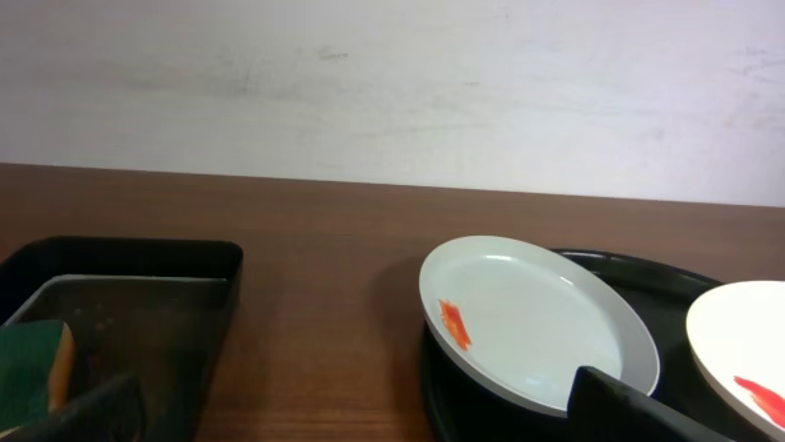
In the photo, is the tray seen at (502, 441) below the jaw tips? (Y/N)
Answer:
Y
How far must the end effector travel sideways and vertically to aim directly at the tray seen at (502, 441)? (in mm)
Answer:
right by 90 and down by 164
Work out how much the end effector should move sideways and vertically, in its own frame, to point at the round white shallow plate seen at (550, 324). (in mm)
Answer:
right by 158 and down by 149
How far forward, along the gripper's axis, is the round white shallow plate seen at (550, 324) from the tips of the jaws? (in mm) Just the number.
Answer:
222
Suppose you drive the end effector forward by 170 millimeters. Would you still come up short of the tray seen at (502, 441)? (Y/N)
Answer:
N
